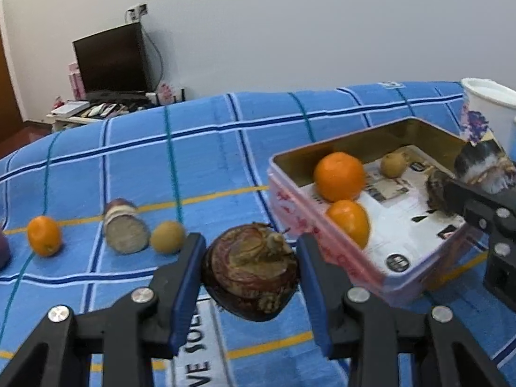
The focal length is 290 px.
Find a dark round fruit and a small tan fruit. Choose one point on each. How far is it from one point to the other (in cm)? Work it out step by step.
Dark round fruit: pixel (249, 272), depth ~ 10.0 cm
Small tan fruit: pixel (168, 238), depth ~ 20.9 cm
Difference in the image plane ~ 6.4 cm
Depth difference = 20.9 - 10.0 = 10.9 cm
Total distance = sqrt(difference in the image plane**2 + depth difference**2) = sqrt(6.4**2 + 10.9**2) = 12.6 cm
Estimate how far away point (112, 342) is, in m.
0.056
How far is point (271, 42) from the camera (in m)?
1.282
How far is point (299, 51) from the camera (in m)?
1.242
